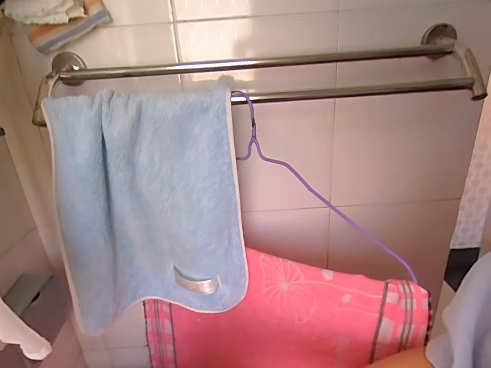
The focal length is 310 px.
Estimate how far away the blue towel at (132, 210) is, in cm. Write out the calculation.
Opposite edges: (66, 96), (99, 334)
True size ≈ 34.9 cm
Size in pixels = sqrt((99 - 66)^2 + (334 - 96)^2) = 240 px
Distance = focal length * true size / size in pixels = 310 * 34.9 / 240 = 45.1 cm
